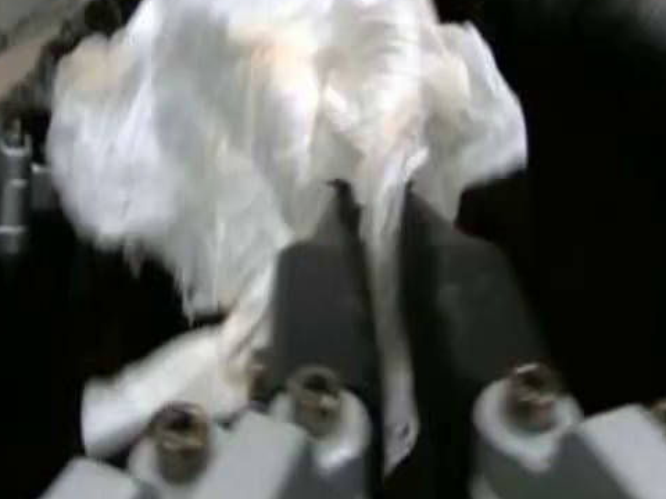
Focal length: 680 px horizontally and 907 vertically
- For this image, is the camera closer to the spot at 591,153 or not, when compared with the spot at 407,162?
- no
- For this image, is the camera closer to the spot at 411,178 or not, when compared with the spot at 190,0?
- yes
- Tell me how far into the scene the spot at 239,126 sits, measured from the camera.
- 0.148 meters
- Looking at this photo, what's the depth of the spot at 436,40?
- 0.144 meters
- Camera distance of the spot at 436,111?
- 0.139 meters
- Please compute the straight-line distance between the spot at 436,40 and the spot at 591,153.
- 0.059 meters
